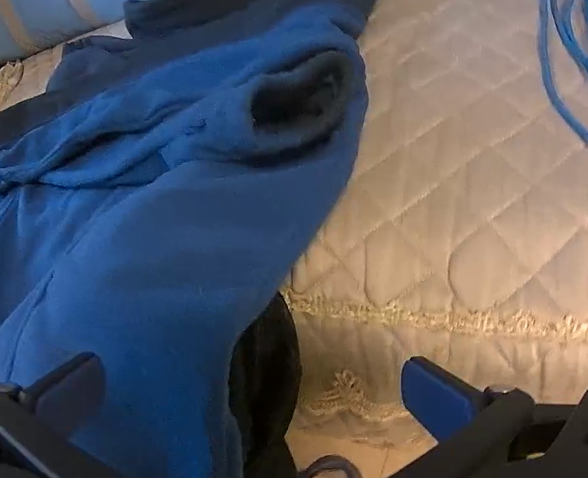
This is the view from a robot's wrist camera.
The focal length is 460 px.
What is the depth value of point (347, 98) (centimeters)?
32.3 centimeters
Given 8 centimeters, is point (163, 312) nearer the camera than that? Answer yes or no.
No
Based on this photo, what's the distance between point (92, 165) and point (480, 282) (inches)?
14.4 inches
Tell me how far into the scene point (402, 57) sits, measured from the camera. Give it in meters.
0.401 meters
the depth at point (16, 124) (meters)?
0.493 meters
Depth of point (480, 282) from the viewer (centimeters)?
26.6 centimeters
